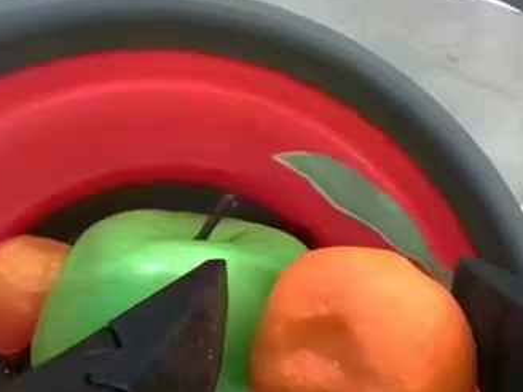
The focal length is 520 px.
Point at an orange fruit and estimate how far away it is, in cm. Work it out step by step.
Pixel: (364, 349)
Opposite edges: (251, 367), (474, 367)
Span in the image = 474 − 251 = 223 px
True span ≈ 4.1 cm
Distance from the camera = focal length × true span / span in the image = 520 × 4.1 / 223 = 9.6 cm
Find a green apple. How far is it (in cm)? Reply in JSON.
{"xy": [137, 249], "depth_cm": 12.2}
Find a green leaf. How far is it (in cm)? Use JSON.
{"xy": [349, 192], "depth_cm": 16.7}
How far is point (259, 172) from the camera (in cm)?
17.0
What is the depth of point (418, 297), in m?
0.093
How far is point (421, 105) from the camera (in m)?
0.148
